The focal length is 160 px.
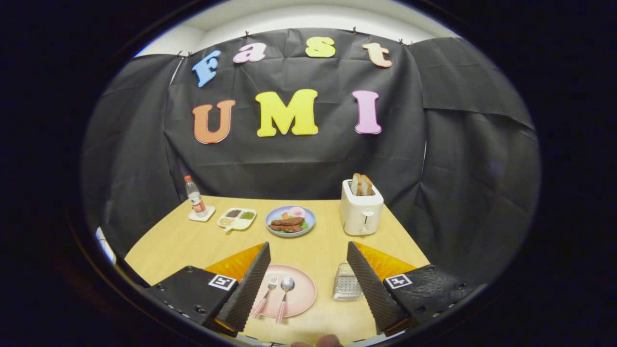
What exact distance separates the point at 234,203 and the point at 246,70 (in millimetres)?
902

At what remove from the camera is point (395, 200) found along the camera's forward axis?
962 mm

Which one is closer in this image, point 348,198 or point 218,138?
point 348,198

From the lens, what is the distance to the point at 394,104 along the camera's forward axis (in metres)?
0.79

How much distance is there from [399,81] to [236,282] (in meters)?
1.22

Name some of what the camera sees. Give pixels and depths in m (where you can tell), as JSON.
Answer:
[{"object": "pink plate", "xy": [301, 294]}, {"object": "white divided dish", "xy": [236, 218], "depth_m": 0.565}, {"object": "white toaster", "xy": [361, 208], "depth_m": 0.470}, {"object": "wire cutlery holder", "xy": [345, 287]}, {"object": "fork", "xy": [270, 286], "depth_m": 0.284}, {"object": "water bottle", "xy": [194, 195]}]

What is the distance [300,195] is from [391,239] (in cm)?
59.1

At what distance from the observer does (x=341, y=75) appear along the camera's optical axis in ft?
2.37

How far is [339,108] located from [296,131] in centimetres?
29.0

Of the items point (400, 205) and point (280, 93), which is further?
point (400, 205)

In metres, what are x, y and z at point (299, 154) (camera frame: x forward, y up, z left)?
(0.854, 0.142, 0.073)

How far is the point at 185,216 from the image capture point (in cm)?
53.5

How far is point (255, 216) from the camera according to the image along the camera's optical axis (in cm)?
59.6

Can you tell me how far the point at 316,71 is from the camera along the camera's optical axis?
70.6 cm

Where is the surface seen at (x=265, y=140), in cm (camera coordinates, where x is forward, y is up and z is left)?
(81.3, 23.3, 26.3)

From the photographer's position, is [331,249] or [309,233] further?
[309,233]

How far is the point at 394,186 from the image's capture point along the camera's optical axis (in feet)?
3.09

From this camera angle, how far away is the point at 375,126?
83.0 cm
